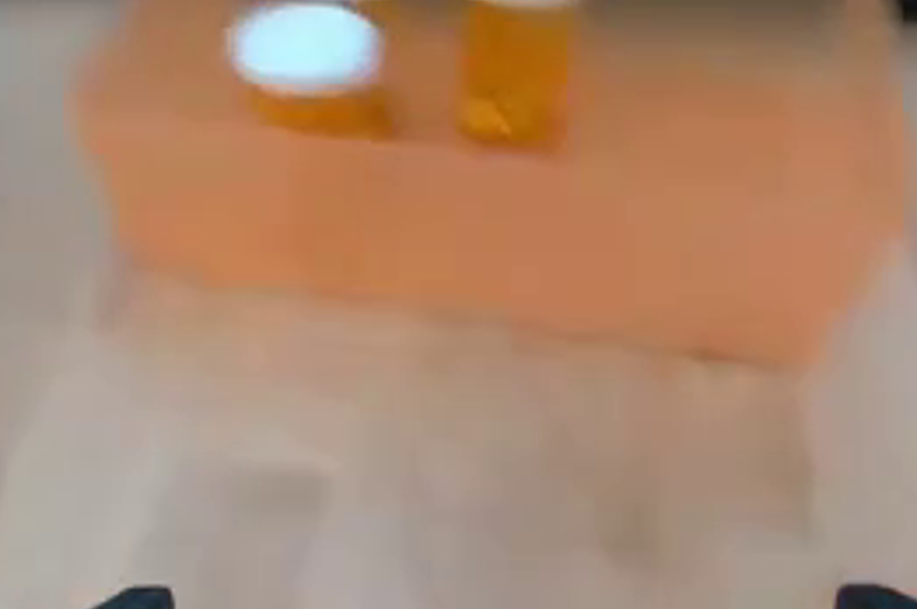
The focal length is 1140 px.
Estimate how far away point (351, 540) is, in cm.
31.4
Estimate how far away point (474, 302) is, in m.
0.36
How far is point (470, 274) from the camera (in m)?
0.35
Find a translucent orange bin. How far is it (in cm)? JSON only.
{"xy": [684, 236], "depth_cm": 32.2}
